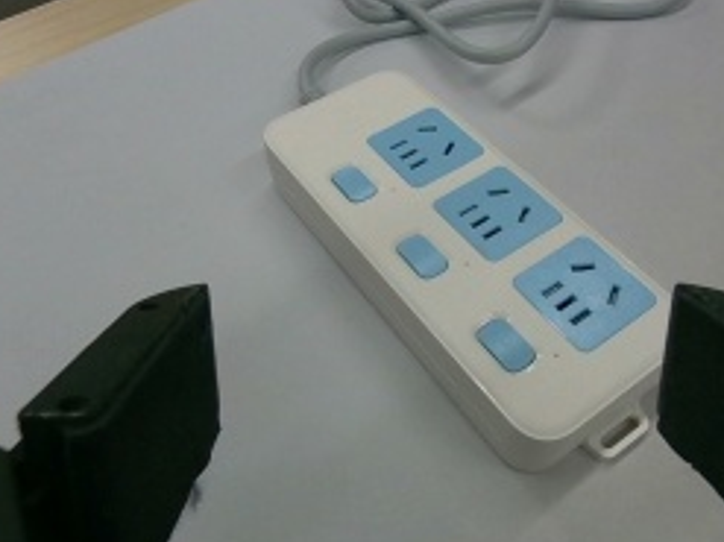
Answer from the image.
**Question:** How far back from the lens is the power strip @ column 473, row 241? (in centimetres) A rough figure will do.
**Answer:** Depth: 21 cm.

**Question:** Answer this for the image: point column 631, row 511 closer to the camera than point column 652, row 145? Reply YES or NO.
**Answer:** YES.

**Question:** How far does point column 347, row 209 lie from the point of view of this shot? (in centimetres) A rough figure will do.
**Answer:** About 23 cm.

**Question:** What's the depth of point column 309, row 177 in this frame? (in centimetres) A rough figure will do.
**Answer:** I'd say 24 cm.

**Question:** What depth would a depth sensor at the camera report for point column 215, row 51? (in centimetres) A rough figure will do.
**Answer:** The depth is 34 cm.

**Question:** What distance is point column 702, row 505 from the camera at? (in centimetres) A rough figure will do.
**Answer:** Its depth is about 19 cm.

